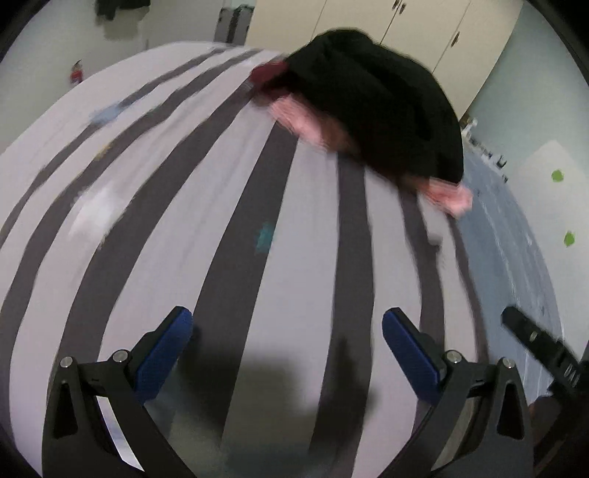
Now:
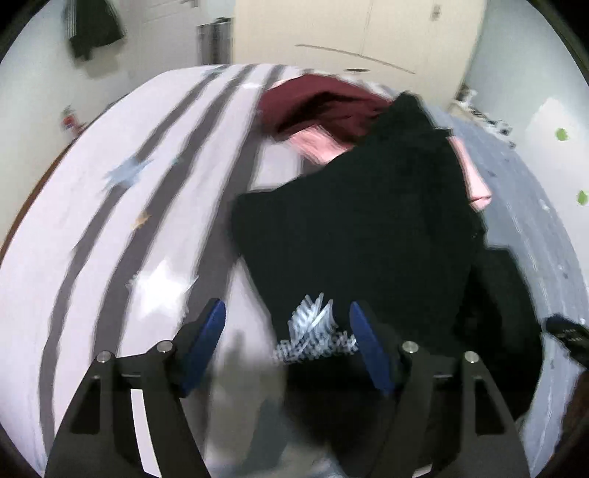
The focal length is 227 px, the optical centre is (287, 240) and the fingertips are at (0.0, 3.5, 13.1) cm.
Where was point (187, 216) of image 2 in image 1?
[145, 152]
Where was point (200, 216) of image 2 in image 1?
[158, 153]
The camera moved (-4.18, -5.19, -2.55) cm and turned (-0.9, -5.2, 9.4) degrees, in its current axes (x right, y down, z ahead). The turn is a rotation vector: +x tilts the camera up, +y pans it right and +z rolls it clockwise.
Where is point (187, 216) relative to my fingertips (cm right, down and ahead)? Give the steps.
Same point in image 1: (145, 152)
Lens distortion: too large to triangulate
Depth by eye ~ 25.4 cm
Right of the camera ~ -12.1 cm
Down from the camera ~ -2.9 cm
From the fingertips = (right, down, depth) - fingertips = (-12.1, -2.9, 25.4) - (0.0, 3.5, 13.1) = (-12.1, -6.4, 12.3) cm
Would the fingertips close on that exact spot? no
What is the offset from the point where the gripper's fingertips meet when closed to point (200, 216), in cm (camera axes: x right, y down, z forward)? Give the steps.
Same point in image 1: (158, 153)
Lens distortion: too large to triangulate
Depth by eye ~ 25.7 cm
Right of the camera ~ -10.5 cm
Down from the camera ~ -2.9 cm
From the fingertips = (right, down, depth) - fingertips = (-10.5, -2.9, 25.7) - (0.0, 3.5, 13.1) = (-10.5, -6.4, 12.6) cm
Would the fingertips close on that exact spot? no
